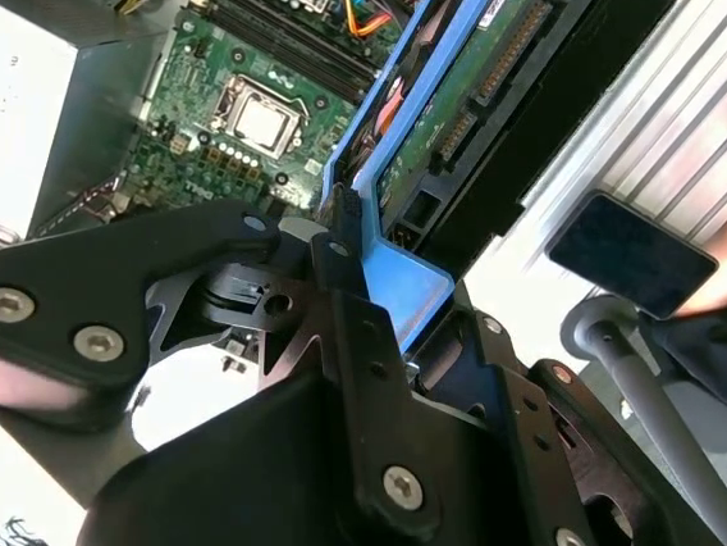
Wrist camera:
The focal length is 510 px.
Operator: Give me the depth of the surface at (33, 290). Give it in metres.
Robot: 0.07
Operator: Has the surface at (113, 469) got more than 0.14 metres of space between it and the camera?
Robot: no
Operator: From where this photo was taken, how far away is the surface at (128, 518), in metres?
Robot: 0.05
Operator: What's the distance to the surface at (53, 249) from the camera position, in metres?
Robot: 0.08
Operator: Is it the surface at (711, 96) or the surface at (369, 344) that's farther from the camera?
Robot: surface at (711, 96)
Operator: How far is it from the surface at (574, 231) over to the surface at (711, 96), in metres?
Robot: 0.16
